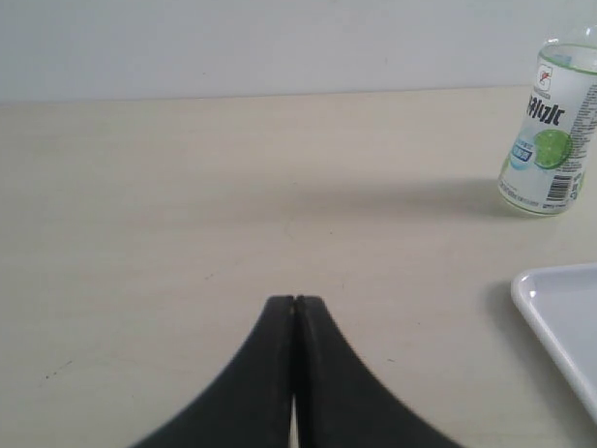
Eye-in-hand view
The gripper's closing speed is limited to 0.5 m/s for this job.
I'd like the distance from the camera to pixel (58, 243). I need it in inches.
16.1
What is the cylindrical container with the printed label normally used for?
It is normally used for holding a drink.
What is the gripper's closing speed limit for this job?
The gripper's closing speed limit is 0.5 m/s.
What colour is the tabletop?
The tabletop is a light tan or beige colour.
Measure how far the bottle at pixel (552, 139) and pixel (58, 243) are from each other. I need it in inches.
17.0
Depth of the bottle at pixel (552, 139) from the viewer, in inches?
16.1
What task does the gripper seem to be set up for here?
Possibly picking up a tabletop item
